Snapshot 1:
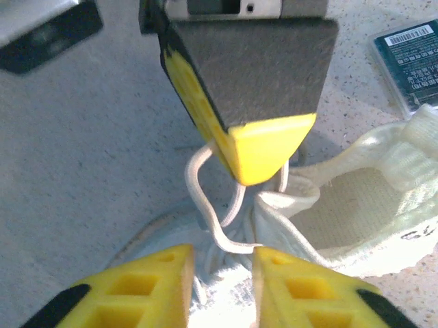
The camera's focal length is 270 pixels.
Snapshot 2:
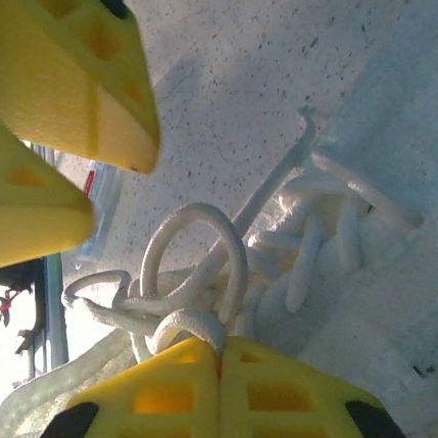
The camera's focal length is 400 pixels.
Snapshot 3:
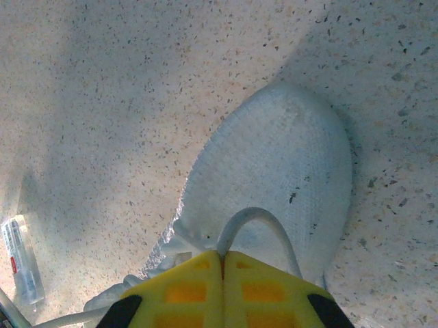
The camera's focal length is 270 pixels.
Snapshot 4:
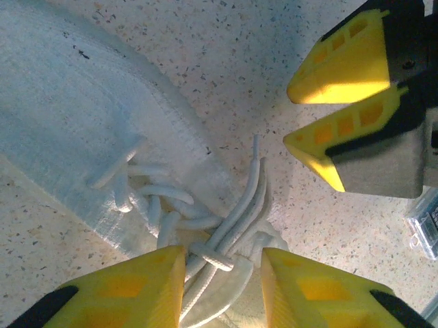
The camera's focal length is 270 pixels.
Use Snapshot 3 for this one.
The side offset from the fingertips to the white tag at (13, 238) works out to 0.29 m left.
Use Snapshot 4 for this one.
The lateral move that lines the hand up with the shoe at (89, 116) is 0.07 m left.
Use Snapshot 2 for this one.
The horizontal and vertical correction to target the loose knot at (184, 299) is 0.01 m left and 0.01 m up.
